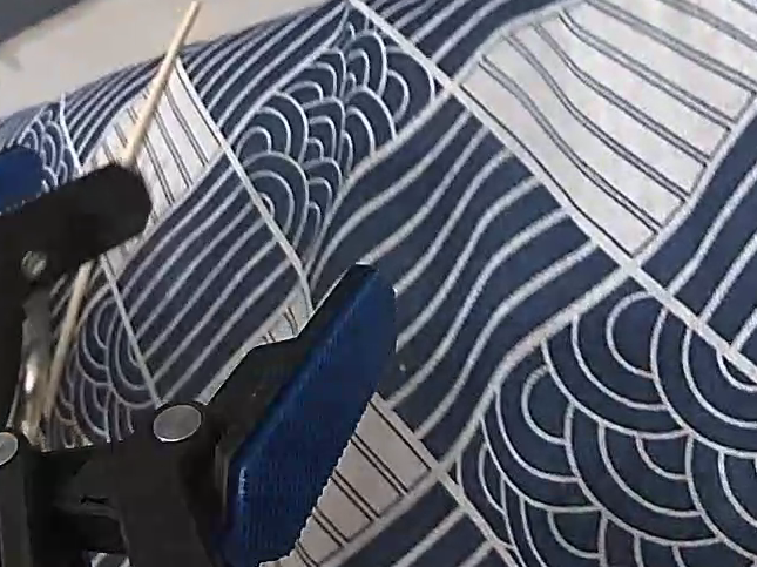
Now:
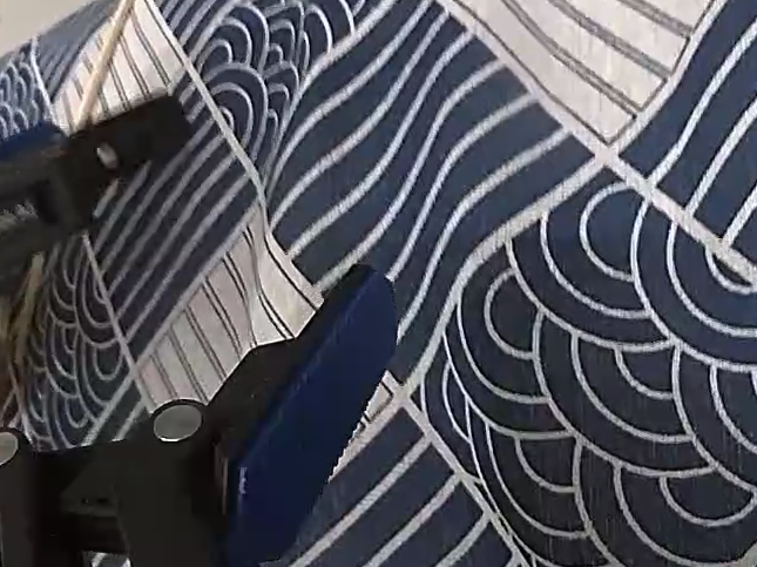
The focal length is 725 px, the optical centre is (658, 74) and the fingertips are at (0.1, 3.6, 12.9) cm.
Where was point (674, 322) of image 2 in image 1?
[688, 415]
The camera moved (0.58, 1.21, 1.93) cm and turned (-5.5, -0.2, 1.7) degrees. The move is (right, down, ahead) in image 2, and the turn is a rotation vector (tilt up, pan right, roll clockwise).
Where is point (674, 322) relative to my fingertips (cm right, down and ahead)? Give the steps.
Same point in image 1: (688, 415)
Lens distortion: too large to triangulate
Depth ≈ 12.5 cm
Right of the camera ≈ 0.3 cm
Down from the camera ≈ 4.5 cm
From the fingertips = (right, down, depth) - fingertips = (0.3, 4.5, 12.5) - (0.1, 3.6, 12.9) = (0.2, 0.9, -0.4) cm
If I closed now, would that point be between the fingertips? yes
